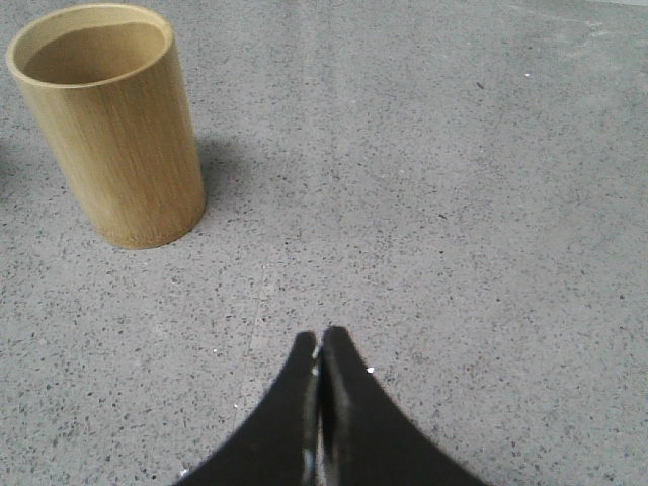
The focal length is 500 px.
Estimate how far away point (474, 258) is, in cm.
34.2
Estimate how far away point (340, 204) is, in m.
0.369
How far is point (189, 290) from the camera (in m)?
0.316
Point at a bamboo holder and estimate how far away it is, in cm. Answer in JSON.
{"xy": [95, 66], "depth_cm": 30.1}
